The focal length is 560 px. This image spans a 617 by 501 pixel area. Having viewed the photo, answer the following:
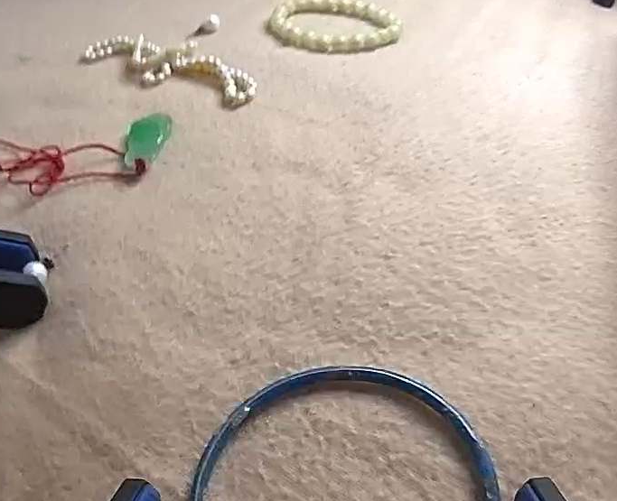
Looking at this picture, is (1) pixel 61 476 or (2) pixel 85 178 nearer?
(1) pixel 61 476

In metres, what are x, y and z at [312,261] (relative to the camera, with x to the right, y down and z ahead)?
(0.001, 0.003, 0.157)

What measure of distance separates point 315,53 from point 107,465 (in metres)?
0.187

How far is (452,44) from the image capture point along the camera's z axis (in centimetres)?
24.1

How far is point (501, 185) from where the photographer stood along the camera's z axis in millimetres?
174

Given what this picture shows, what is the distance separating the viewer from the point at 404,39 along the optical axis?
0.245 metres

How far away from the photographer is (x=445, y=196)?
17.2cm

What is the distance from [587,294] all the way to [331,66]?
0.141 m

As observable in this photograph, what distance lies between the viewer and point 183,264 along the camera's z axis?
159 millimetres

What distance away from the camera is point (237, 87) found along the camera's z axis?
22.1 centimetres

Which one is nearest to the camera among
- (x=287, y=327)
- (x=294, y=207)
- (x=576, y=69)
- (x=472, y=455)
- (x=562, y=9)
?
(x=472, y=455)

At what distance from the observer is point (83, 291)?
0.156 metres

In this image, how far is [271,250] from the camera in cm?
16.1

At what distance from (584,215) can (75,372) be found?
0.527 ft

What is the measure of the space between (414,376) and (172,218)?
9.0 cm

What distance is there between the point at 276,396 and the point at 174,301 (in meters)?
0.042

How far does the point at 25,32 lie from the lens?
296 mm

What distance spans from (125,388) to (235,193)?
72mm

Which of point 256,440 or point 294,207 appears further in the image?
point 294,207

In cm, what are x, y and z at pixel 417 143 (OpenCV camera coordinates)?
(3.8, -3.8, 19.0)

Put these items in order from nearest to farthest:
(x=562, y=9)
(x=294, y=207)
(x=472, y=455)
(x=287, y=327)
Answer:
(x=472, y=455) → (x=287, y=327) → (x=294, y=207) → (x=562, y=9)

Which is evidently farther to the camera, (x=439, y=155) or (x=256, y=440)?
(x=439, y=155)

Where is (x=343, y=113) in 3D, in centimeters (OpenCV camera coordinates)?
(1.3, -5.2, 20.4)
